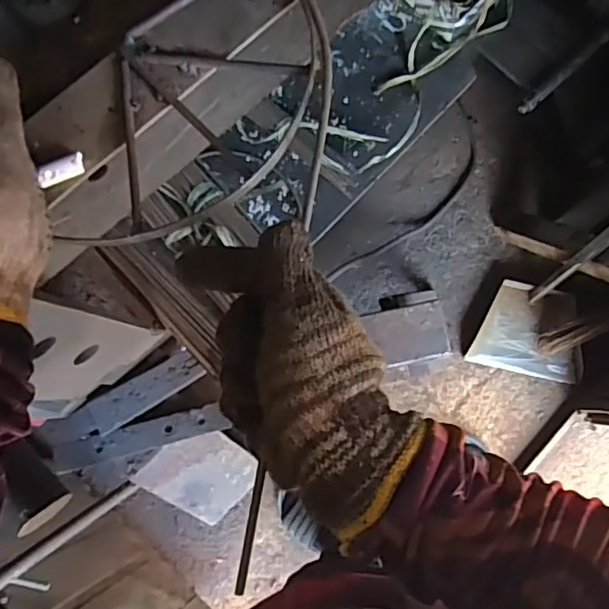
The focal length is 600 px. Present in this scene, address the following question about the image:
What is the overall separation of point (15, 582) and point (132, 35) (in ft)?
2.336

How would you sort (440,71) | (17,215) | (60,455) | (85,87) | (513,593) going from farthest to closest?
(60,455), (440,71), (85,87), (17,215), (513,593)

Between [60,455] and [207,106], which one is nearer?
[207,106]

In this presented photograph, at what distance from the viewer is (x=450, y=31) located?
92.9cm

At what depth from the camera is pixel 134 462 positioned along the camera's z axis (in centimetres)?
105.3

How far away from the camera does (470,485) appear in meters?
0.290

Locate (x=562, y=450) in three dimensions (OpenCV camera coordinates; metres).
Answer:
(0.540, 0.306, 1.193)

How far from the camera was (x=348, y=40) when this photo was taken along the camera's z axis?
3.191 feet

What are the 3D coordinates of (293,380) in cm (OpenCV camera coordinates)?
(-0.4, 3.6, 29.1)

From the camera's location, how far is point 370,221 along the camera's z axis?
1308 millimetres

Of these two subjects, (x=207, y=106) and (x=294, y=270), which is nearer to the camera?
(x=294, y=270)

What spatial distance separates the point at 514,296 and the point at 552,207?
0.775 feet

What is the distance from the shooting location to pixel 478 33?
3.079 feet

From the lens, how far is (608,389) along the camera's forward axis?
1072 millimetres

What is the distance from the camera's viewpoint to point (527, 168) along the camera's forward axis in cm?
127.4

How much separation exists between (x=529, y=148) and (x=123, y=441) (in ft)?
3.286

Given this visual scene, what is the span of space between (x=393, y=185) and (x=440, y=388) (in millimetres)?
457

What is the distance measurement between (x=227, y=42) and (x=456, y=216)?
3.236 feet

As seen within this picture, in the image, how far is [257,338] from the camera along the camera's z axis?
31.2 centimetres

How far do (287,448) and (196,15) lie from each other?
26.9 centimetres

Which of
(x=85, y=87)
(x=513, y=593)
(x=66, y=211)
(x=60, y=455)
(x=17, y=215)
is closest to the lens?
(x=513, y=593)

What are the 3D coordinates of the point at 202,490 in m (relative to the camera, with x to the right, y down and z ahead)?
(-0.182, 0.344, 1.151)
